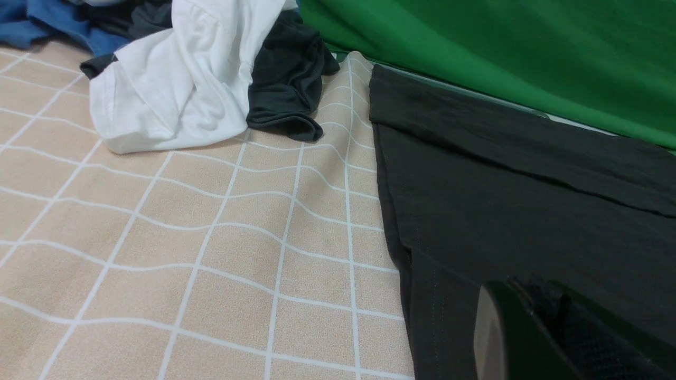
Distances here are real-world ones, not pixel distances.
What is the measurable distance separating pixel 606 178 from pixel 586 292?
0.22m

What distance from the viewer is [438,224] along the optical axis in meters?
0.38

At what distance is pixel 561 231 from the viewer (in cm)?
43.1

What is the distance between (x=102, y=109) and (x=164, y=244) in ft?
0.43

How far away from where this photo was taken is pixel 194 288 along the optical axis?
0.881 ft

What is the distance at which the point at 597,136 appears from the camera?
63.3 centimetres

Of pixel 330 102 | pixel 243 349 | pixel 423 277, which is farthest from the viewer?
pixel 330 102

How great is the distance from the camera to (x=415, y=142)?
478 millimetres

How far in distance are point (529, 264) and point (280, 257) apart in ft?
0.67

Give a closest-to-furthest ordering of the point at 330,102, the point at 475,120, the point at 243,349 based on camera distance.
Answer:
the point at 243,349 → the point at 330,102 → the point at 475,120

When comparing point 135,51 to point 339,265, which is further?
point 135,51

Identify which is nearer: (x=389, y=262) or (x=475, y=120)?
(x=389, y=262)

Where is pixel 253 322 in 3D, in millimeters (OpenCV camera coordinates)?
(-47, 70, 263)

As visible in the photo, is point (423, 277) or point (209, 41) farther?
point (209, 41)

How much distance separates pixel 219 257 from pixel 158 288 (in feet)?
0.14

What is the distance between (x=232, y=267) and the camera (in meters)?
0.29

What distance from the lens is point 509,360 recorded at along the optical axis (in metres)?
0.08

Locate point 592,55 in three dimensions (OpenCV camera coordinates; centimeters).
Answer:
(32.6, -18.2, 61.9)

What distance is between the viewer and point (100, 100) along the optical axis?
0.36 metres

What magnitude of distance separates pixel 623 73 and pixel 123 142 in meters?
0.61

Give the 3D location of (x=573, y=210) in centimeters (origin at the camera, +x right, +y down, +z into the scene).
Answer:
(22.8, 1.4, 46.9)

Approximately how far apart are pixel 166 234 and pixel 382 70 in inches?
14.36

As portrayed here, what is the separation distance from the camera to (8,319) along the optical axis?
0.737 feet
